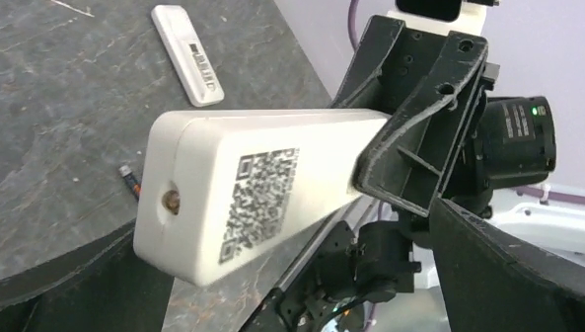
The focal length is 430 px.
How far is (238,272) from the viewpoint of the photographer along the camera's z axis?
0.491 meters

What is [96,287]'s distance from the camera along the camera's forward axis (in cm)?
9.1

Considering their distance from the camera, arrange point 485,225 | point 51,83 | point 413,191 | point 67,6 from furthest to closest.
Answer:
point 67,6
point 51,83
point 413,191
point 485,225

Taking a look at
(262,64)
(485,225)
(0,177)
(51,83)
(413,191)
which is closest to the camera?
(485,225)

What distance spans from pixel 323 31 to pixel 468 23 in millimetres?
519

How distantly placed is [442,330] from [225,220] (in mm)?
799

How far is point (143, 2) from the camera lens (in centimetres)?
51.9

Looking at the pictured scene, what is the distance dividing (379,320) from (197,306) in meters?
0.324

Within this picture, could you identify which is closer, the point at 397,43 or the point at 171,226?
the point at 171,226

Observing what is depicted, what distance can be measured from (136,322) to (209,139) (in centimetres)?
5.8

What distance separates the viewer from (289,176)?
0.365 ft

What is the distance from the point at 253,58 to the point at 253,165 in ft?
1.862

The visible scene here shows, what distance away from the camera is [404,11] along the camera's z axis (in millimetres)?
266

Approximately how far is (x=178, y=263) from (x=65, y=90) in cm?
38.9

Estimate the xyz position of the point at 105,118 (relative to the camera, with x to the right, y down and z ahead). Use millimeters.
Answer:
(-188, -48, 435)

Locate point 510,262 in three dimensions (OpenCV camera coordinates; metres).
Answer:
(0.047, 0.021, 0.090)

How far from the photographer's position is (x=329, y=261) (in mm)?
556

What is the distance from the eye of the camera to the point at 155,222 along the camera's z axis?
9.1cm

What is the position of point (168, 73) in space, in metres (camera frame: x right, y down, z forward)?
(-0.147, -0.110, 0.511)

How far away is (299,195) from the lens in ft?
0.392

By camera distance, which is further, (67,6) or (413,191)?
(67,6)

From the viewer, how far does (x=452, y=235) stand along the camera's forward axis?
0.125 meters

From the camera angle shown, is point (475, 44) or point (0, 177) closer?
point (475, 44)
